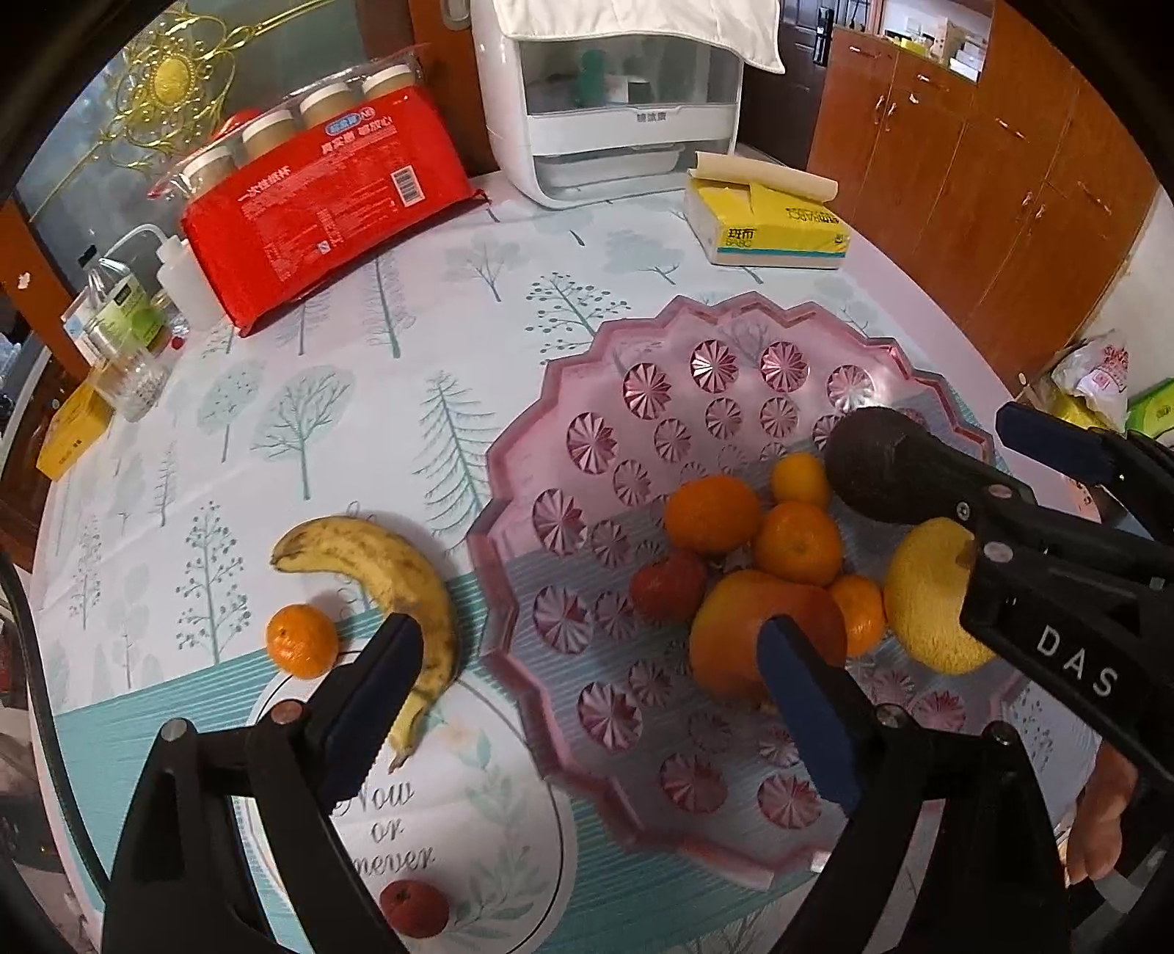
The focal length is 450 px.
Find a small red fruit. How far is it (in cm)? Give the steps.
Pixel: (666, 591)
Edge pixels: (630, 583), (705, 587)
Size in pixels = sqrt((705 - 630)^2 + (587 - 583)^2) = 75 px
Physical size: about 3.2 cm
Distance = focal length * physical size / size in pixels = 450 * 3.2 / 75 = 19.2 cm
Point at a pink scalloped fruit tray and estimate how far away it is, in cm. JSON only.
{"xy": [679, 395], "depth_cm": 23.4}
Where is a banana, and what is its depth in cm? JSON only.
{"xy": [401, 581], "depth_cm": 20.1}
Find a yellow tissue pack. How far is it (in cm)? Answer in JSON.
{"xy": [739, 223], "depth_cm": 30.5}
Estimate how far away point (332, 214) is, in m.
0.315
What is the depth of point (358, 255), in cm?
38.4
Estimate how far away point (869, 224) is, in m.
1.372
